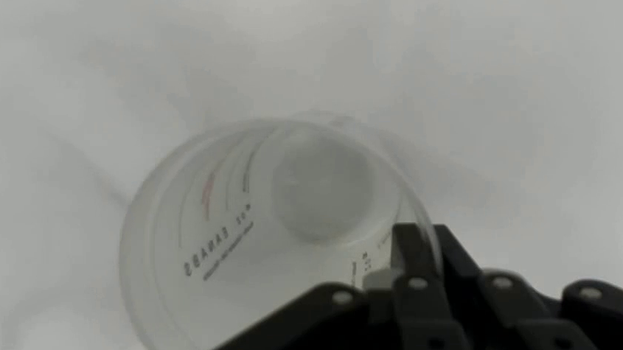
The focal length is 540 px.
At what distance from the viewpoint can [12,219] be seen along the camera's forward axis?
259mm

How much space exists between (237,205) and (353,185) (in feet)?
0.185

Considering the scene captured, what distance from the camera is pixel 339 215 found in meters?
0.267

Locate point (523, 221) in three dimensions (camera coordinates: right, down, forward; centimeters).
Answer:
(11.1, 2.4, 27.9)

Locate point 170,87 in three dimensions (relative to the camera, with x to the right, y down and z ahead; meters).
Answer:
(-0.064, -0.040, 0.251)

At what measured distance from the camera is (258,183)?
259 mm

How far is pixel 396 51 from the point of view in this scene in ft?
0.834

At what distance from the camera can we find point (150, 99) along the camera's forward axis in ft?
0.825

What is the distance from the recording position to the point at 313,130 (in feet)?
0.833

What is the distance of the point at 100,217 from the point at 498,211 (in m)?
0.198

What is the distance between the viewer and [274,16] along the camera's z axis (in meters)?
0.247

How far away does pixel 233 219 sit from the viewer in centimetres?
24.9

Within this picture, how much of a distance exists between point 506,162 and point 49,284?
23.6 centimetres

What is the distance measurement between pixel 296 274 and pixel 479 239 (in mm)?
98

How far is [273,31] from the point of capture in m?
0.248

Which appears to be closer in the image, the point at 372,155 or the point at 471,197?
the point at 372,155

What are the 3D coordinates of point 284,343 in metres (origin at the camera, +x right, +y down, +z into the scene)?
(-0.005, 0.032, 0.102)

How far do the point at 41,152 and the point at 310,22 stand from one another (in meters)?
0.137

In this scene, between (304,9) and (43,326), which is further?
(43,326)

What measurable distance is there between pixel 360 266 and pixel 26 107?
169 mm
